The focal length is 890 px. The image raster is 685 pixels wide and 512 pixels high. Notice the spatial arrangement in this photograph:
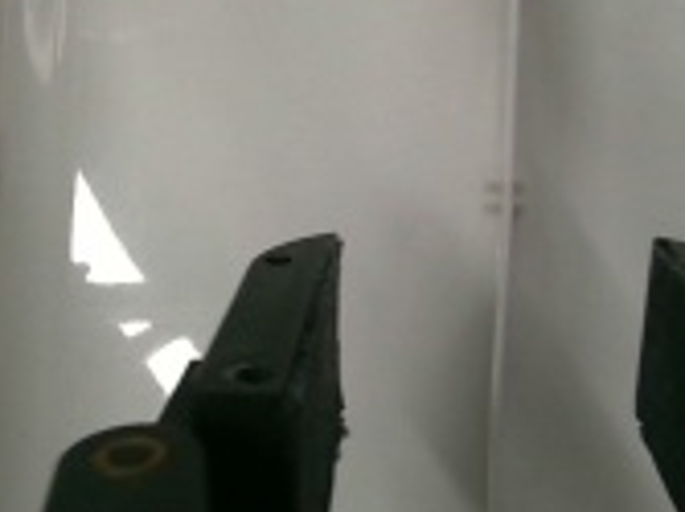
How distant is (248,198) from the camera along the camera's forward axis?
0.473 ft

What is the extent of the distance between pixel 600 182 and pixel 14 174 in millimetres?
94

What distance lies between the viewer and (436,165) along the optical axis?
0.462 ft

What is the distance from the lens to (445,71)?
14.0 cm

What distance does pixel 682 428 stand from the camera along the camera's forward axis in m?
0.086

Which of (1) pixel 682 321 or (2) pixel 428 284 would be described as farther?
(2) pixel 428 284

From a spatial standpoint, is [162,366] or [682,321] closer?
[682,321]

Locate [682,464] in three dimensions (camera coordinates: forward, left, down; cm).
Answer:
(8.6, -3.3, 2.1)

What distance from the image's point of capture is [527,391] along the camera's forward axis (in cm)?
14.0

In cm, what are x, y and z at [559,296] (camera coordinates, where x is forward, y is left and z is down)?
(13.9, -3.4, 0.6)

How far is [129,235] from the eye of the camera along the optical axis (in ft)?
0.480

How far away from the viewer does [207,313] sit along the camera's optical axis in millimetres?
145

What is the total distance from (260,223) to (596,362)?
5.8 centimetres

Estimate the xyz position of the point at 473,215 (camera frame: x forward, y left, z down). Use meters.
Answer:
(0.140, -0.021, -0.006)

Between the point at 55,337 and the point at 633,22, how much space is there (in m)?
0.105

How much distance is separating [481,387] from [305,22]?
2.54 inches

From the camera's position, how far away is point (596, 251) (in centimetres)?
13.8

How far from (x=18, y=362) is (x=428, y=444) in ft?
0.222

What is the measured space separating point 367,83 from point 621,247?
4.8 cm

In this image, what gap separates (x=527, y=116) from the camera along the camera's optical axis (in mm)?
139
